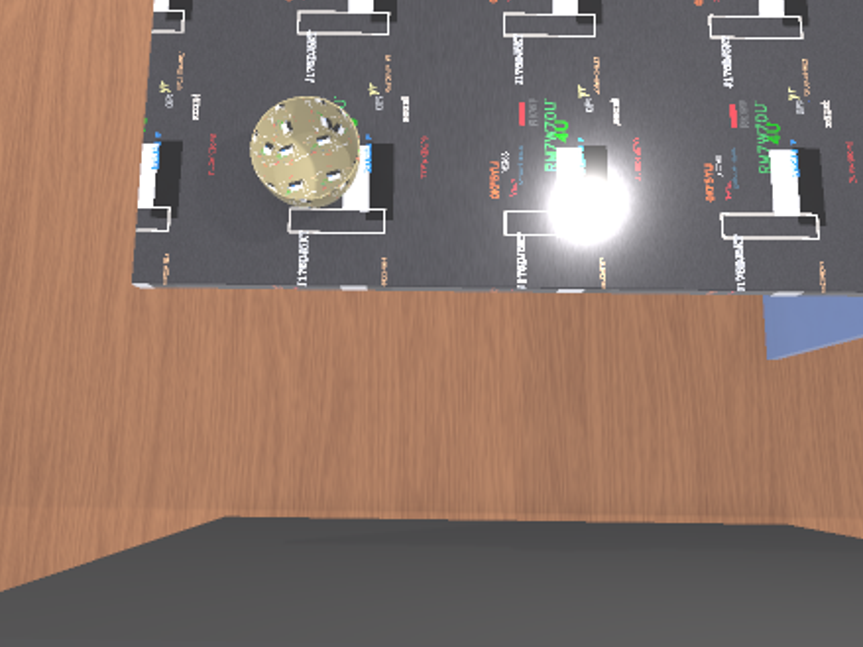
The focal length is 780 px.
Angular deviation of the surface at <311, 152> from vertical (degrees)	90
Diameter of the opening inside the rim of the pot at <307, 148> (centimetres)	13
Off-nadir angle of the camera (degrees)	10
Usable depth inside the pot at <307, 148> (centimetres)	7
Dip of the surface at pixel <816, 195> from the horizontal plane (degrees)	0
